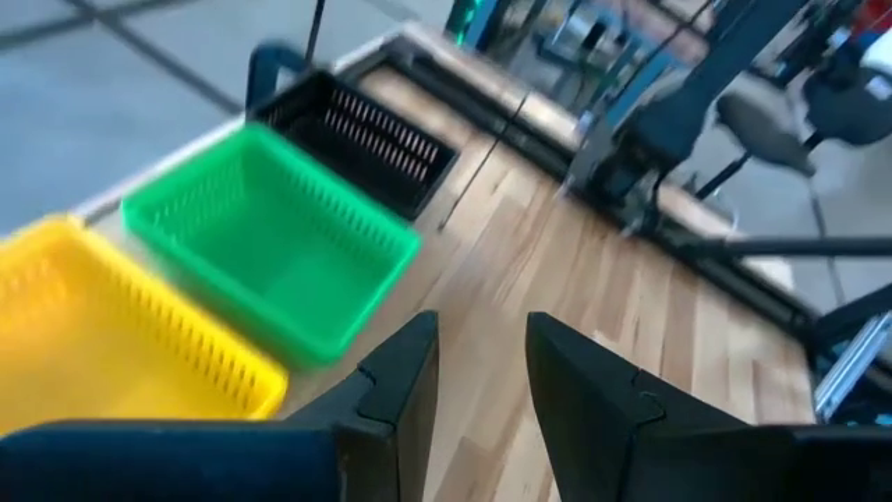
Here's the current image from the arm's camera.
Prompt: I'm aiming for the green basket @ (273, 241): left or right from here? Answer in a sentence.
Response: From the hand's current position, the green basket @ (273, 241) is to the left.

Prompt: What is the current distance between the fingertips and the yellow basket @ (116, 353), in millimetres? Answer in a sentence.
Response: Right now, the yellow basket @ (116, 353) is 284 millimetres from the gripper tips.

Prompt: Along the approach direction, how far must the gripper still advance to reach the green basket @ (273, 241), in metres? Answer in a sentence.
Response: To be level with the green basket @ (273, 241), the gripper must still advance 0.249 metres.

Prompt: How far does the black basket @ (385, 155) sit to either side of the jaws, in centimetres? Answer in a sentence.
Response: The side offset from the fingertips to the black basket @ (385, 155) works out to 7.6 centimetres left.

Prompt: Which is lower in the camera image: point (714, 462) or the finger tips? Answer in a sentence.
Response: Point (714, 462) is lower in the camera image.

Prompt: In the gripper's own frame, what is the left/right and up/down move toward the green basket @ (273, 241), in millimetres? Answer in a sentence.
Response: Aligning the claw with the green basket @ (273, 241) in the tool frame takes 153 millimetres left and 58 millimetres down.

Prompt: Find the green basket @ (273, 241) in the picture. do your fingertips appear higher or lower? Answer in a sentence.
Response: In the picture, the fingertips appear lower than the green basket @ (273, 241).

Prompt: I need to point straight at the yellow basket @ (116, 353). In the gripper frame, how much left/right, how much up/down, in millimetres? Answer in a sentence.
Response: To center the yellow basket @ (116, 353) on the tool axis, the gripper moves 222 millimetres left and 99 millimetres down.

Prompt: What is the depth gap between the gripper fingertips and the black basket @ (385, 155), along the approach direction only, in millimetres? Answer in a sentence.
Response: The forward distance from the fingertips along the gripper's axis to the black basket @ (385, 155) is 365 millimetres.

